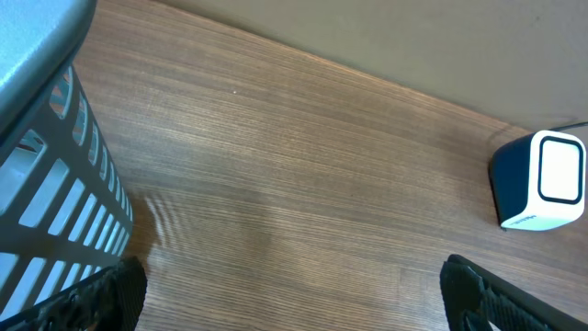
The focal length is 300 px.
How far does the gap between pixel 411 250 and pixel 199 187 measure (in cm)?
26.9

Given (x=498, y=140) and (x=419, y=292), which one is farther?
(x=498, y=140)

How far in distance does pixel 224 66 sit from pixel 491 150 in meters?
0.428

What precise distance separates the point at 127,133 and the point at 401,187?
35.2cm

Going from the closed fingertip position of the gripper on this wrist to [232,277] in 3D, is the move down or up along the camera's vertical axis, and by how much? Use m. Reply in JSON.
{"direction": "down", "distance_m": 0.083}

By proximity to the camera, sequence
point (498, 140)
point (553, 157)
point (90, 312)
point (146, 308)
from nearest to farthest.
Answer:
1. point (90, 312)
2. point (146, 308)
3. point (553, 157)
4. point (498, 140)

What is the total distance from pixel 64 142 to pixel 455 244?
0.422 meters

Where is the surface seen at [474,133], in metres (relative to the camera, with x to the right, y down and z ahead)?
(0.286, -0.052, 0.473)

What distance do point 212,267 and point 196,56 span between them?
0.908ft

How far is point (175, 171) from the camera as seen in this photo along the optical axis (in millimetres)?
341

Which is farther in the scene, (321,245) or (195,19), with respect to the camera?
(195,19)

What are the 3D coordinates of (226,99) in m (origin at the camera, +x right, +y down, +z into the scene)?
(-0.090, -0.088, 0.392)

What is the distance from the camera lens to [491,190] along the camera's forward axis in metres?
0.438

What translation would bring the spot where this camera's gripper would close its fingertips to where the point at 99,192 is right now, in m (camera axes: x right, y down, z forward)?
(-0.117, -0.018, 0.083)

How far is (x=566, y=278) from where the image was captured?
41.2cm

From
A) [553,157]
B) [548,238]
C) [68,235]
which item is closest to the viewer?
[68,235]

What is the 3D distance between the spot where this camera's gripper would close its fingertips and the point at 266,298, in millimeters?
244

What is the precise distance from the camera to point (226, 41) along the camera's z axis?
427mm

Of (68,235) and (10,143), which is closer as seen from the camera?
(10,143)

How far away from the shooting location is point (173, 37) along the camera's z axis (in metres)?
0.410

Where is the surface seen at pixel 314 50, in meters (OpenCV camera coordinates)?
(0.029, -0.177, 0.452)

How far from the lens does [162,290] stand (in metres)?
0.294

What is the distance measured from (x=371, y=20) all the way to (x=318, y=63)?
9.7cm

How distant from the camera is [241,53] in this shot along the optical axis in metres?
0.426

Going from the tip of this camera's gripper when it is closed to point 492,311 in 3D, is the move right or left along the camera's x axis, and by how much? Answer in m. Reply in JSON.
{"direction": "right", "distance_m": 0.049}

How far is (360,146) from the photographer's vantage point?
16.27 inches

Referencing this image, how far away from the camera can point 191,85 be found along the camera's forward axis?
38.8 cm
